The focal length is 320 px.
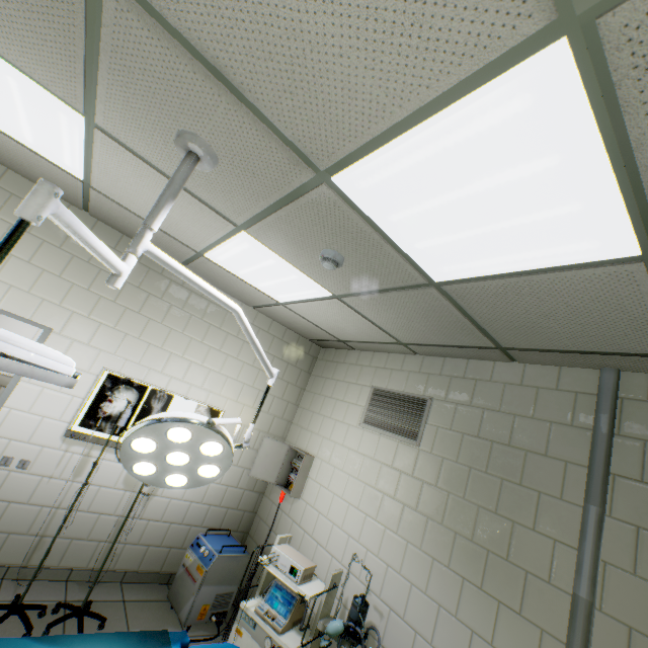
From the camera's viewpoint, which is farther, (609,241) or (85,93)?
(85,93)

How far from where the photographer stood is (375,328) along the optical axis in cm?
329

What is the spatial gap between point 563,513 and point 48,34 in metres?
3.76

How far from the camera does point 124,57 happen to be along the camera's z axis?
1339 millimetres

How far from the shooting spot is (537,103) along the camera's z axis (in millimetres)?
951

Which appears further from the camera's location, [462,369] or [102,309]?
[102,309]

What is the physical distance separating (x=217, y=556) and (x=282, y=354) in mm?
2382

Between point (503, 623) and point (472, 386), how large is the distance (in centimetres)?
163

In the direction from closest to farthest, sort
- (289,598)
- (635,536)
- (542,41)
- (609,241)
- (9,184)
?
(542,41) < (609,241) < (635,536) < (289,598) < (9,184)

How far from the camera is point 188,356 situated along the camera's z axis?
12.6ft

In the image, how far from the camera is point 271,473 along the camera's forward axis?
13.5 feet

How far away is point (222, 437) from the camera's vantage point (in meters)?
1.83

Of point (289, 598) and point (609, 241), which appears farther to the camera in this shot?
point (289, 598)

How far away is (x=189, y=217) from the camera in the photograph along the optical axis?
2492mm

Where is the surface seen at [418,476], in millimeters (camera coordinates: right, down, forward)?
(861, 1386, 2947)

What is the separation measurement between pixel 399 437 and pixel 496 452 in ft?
3.06

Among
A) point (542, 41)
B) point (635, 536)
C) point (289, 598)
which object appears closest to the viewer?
point (542, 41)

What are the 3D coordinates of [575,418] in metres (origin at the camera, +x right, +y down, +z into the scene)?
(1.79, 0.67, 2.30)

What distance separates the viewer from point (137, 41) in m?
1.25

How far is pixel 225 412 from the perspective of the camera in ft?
13.5

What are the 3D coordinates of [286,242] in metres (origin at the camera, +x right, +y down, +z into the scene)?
(-0.27, -0.58, 2.30)

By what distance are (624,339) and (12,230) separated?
2.83m

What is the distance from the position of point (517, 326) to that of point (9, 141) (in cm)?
393
